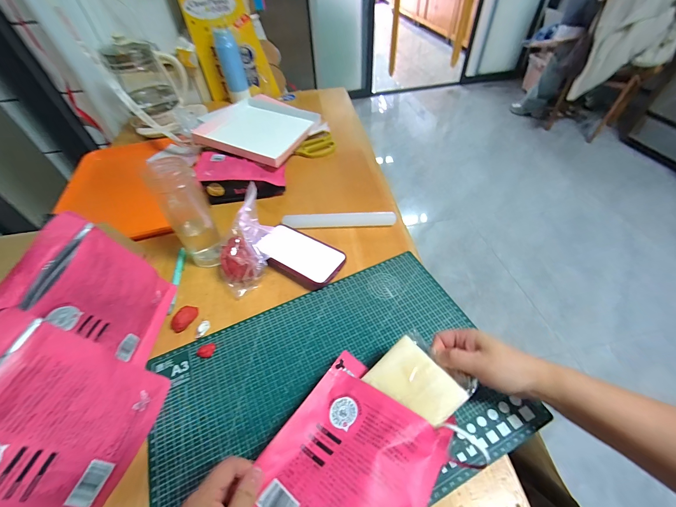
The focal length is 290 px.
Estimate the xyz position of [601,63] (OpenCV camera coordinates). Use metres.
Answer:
(1.537, -1.109, 1.682)

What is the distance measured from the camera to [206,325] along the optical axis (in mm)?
436

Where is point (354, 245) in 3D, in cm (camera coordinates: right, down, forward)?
(3.0, -1.4, 53.4)

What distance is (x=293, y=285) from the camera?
0.481 metres

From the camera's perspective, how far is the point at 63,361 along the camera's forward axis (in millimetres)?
290

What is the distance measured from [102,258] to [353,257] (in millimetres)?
357

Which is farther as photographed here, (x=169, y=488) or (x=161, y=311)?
(x=161, y=311)

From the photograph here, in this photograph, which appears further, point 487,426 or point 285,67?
point 285,67

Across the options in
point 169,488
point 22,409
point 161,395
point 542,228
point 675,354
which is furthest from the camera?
point 542,228

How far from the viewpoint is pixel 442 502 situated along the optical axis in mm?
300

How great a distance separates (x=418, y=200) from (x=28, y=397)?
5.691 feet

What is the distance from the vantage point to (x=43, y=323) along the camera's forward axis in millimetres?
287

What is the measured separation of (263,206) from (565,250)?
4.915 ft

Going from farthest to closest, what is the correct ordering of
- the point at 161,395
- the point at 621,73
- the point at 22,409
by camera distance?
the point at 621,73
the point at 161,395
the point at 22,409

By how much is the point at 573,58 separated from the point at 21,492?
2.767m

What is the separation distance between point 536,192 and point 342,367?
1.931 meters

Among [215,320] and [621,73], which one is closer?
[215,320]

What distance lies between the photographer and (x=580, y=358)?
43.92 inches

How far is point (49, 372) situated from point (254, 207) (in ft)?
0.988

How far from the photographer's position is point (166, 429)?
13.95 inches

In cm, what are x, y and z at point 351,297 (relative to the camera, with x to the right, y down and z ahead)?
(2.1, 7.1, 46.3)

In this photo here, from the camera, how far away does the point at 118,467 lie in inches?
12.54

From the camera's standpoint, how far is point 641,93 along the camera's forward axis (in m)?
1.916
